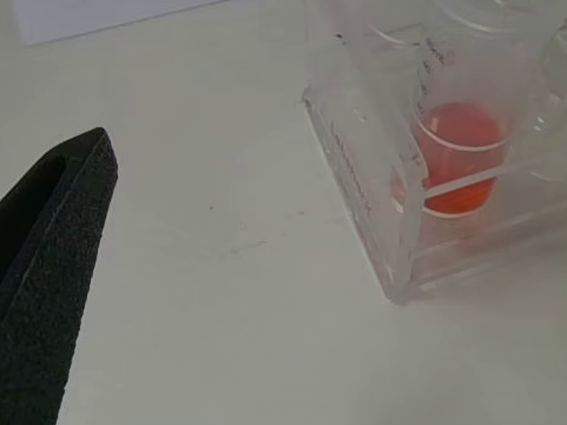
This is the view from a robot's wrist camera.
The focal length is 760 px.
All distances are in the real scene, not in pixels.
Query: Determine the distance from point (283, 394) to point (206, 211). Tell me briefly.
Result: Around 6.9 cm.
Query: So which is further, point (202, 346) or point (266, 132)? Tell me briefly.
Result: Probably point (266, 132).
Query: Need depth of point (485, 332) from the camera. Tell me briefly.
Result: Roughly 24.1 cm from the viewpoint.
Query: What's the camera depth reading for point (283, 394)? Answer in a sentence.
Result: It's about 23.6 cm away.
Query: Is point (487, 8) nearer the camera than point (7, 370), or is it the reverse? Answer in a sentence.
Result: I'd say point (7, 370).
